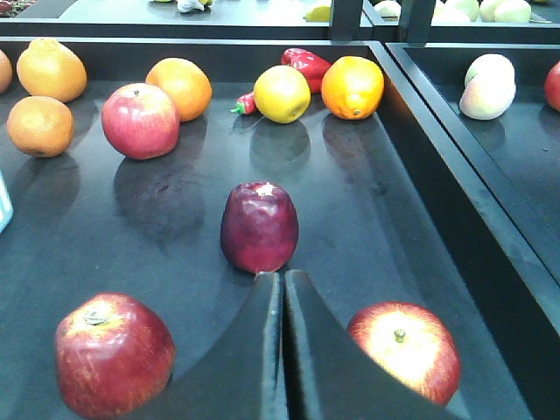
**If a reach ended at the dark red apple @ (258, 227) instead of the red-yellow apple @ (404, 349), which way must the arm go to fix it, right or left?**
Right.

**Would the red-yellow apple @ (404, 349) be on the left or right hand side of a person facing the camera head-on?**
Left.

